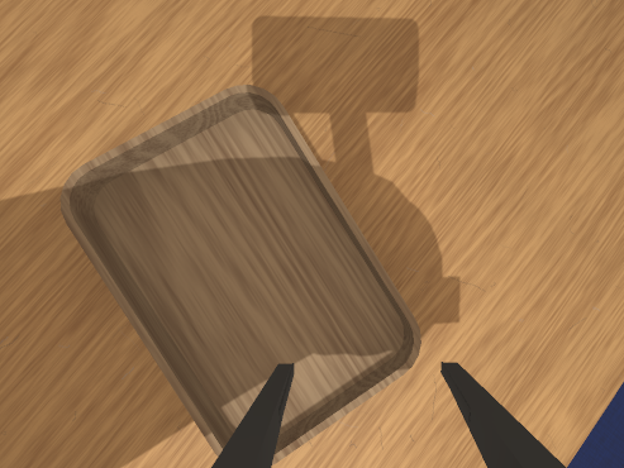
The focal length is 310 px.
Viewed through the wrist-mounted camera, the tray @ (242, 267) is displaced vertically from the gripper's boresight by 3.9cm up.
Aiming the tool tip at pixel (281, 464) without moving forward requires 4.8cm to the left and 7.5cm down.
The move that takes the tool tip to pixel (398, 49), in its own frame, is 2.4cm to the right, 17.4cm up and 8.8cm forward.
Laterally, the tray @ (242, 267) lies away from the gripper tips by 7.1cm to the left.
